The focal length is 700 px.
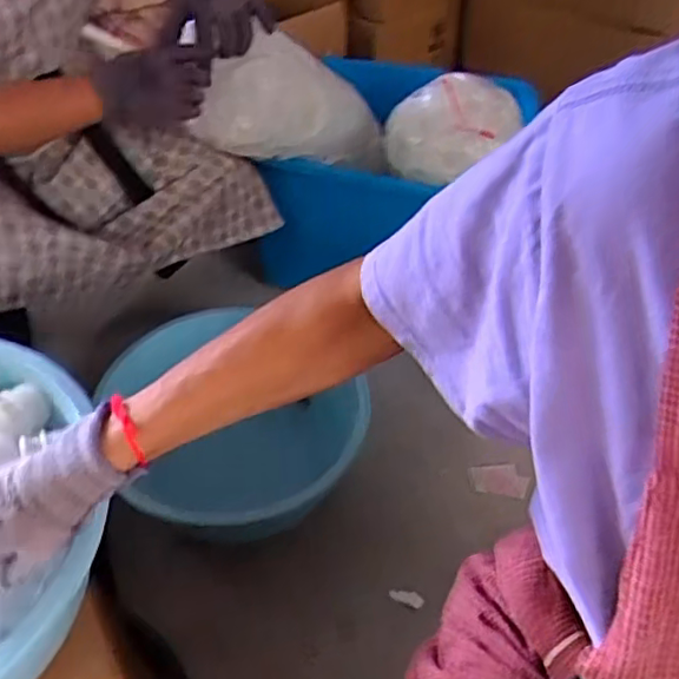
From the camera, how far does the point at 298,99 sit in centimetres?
114.6

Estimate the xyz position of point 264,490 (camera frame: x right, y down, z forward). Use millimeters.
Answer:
(-94, 191, 888)

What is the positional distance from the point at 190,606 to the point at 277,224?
655mm

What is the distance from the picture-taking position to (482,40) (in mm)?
1682

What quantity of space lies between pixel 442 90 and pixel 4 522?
0.892m

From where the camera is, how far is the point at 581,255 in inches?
10.41

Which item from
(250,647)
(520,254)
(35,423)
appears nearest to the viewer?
(520,254)

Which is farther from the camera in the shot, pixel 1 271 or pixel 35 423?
pixel 1 271

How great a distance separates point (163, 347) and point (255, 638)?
0.472 meters

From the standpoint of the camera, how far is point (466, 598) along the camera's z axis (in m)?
0.536

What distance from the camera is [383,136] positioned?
1164mm

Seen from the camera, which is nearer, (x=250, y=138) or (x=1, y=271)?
(x=1, y=271)

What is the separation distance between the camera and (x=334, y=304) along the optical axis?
45.7 centimetres

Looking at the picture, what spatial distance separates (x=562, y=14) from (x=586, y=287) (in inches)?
67.16

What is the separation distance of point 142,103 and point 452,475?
28.62 inches

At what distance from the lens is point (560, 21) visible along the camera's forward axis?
5.651 feet

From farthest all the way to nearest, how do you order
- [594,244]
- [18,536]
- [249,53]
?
[249,53] → [18,536] → [594,244]

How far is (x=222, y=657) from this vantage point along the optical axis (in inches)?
34.24

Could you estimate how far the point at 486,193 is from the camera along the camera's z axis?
30.7 centimetres

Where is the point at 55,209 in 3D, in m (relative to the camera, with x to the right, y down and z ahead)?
(-0.442, -0.203, 1.096)

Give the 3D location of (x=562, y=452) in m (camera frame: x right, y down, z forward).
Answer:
(0.096, 0.048, 0.301)

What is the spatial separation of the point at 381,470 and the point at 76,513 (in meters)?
0.606

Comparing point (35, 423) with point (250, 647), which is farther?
point (250, 647)
